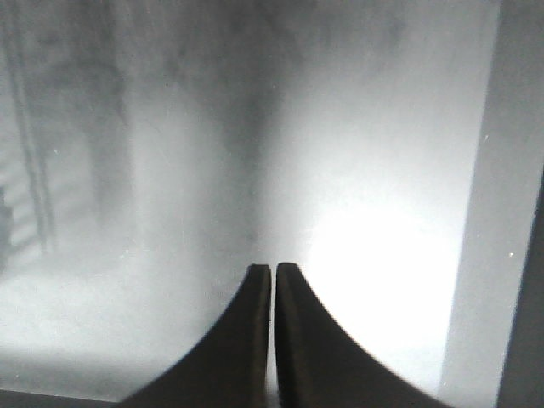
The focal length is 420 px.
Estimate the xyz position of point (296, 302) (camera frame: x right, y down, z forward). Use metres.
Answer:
(0.005, 0.025, 0.093)

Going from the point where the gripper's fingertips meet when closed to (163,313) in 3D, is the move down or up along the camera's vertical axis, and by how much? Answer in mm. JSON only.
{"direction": "down", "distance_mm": 36}

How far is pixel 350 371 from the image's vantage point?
68 millimetres

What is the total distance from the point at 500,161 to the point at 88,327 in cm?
21.9

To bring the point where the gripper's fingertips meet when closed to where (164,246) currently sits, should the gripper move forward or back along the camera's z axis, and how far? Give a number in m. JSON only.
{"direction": "forward", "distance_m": 0.095}

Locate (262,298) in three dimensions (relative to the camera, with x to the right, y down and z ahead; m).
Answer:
(-0.002, 0.025, 0.095)

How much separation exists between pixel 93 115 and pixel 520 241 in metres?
0.197

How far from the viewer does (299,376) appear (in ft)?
0.219

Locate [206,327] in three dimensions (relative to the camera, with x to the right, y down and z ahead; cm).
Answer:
(-3.7, 7.7, 23.5)

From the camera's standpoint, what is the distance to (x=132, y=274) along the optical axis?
0.721 feet

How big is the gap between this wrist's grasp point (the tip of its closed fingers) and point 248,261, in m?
0.107

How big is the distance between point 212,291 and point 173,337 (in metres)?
0.034

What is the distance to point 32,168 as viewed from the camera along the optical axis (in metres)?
0.203

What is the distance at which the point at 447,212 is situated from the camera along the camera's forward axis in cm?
20.2

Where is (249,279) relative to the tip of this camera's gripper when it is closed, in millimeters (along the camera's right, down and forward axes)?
(-6, -8, -17)

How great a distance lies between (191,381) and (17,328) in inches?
8.41

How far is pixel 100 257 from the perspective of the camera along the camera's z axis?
21.7 cm

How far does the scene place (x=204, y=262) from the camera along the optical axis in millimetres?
217

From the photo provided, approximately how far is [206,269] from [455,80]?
148 mm

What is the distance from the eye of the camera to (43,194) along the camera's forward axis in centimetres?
20.8

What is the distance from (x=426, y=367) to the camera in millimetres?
224

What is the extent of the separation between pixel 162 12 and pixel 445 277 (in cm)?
18.2
